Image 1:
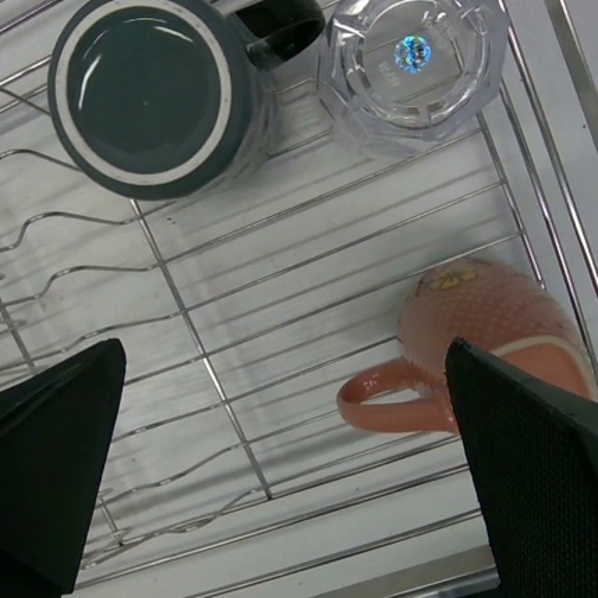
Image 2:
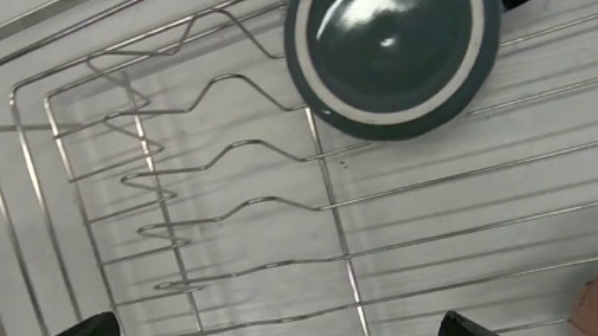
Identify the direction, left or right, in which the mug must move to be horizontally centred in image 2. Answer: Left
